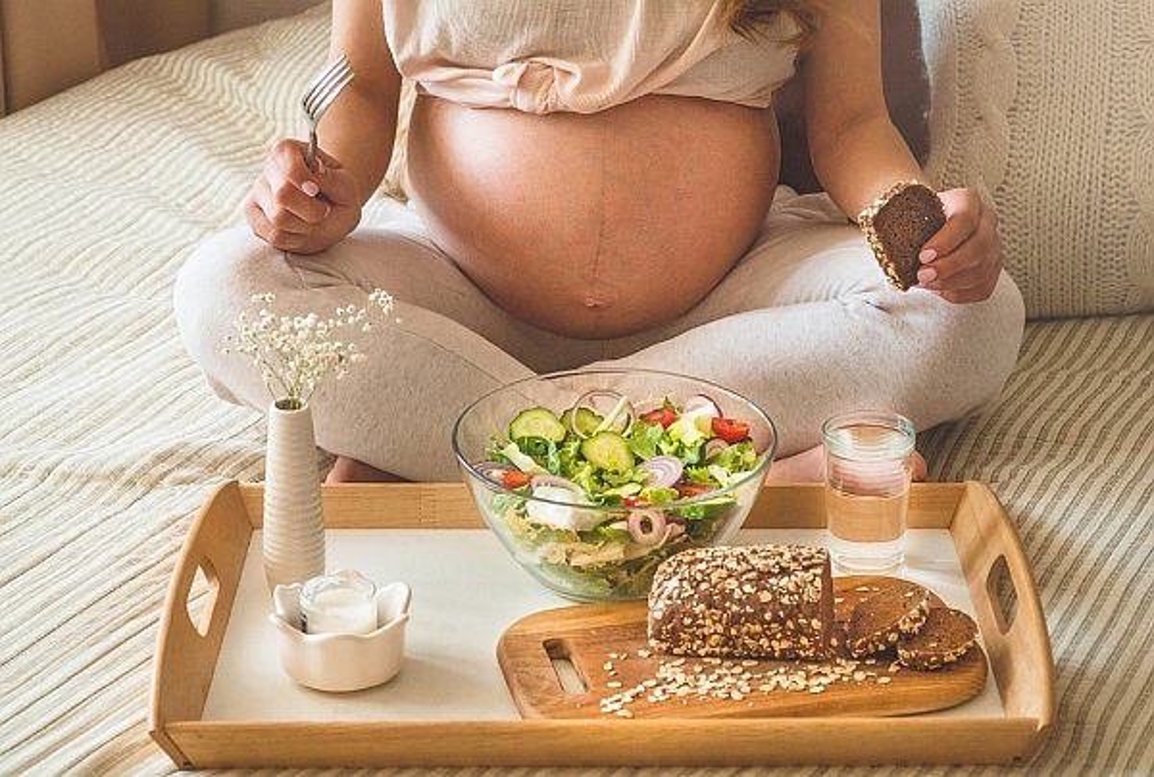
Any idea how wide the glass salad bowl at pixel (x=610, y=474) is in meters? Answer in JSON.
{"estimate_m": 0.21}
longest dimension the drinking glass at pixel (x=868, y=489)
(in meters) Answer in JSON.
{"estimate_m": 0.12}
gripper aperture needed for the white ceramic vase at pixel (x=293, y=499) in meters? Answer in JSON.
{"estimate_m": 0.04}
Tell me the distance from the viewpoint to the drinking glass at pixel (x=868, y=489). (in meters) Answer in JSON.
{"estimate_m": 1.94}
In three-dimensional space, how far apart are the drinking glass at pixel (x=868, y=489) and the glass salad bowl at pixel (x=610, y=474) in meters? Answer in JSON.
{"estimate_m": 0.18}
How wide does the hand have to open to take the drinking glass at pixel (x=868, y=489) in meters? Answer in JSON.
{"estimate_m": 0.06}
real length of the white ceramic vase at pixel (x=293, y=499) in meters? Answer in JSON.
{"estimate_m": 0.13}
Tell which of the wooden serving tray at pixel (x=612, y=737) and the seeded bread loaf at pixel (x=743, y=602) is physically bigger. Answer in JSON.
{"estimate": "wooden serving tray"}
